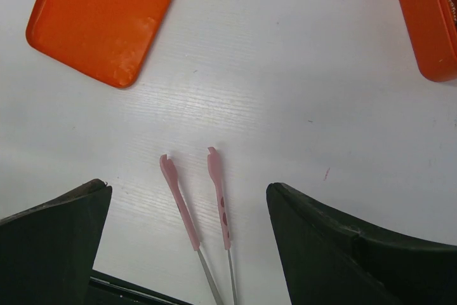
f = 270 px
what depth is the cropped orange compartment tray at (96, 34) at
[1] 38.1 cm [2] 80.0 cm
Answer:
1
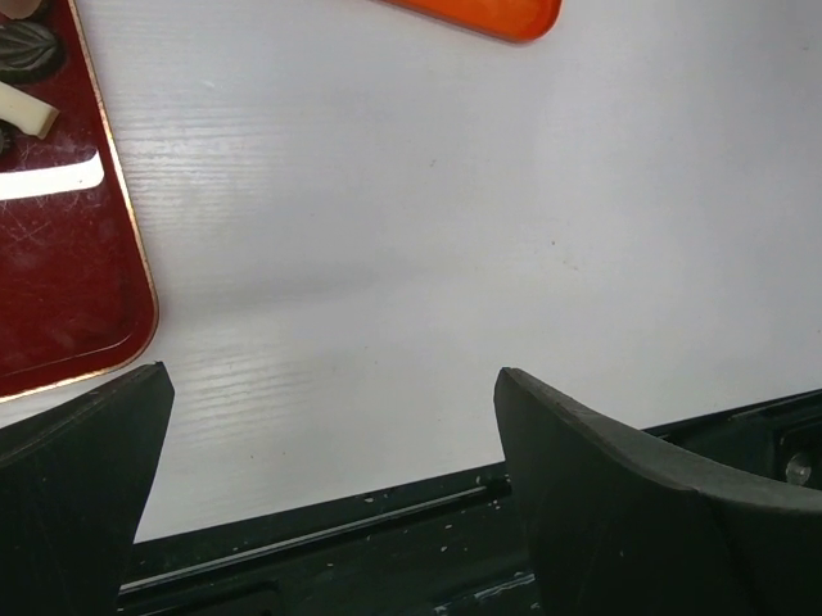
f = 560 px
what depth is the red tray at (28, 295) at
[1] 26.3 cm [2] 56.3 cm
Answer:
1
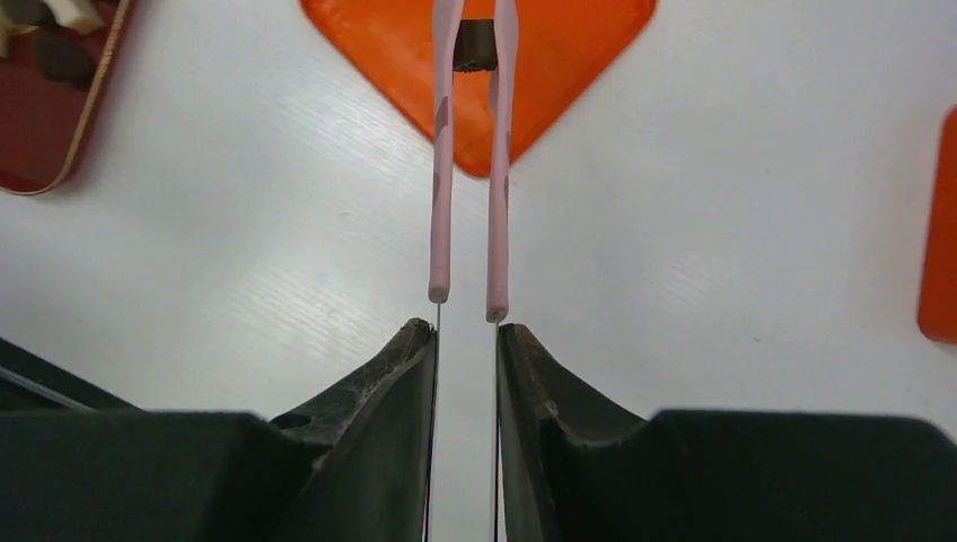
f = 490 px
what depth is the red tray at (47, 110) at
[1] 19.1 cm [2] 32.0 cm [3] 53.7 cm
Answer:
2
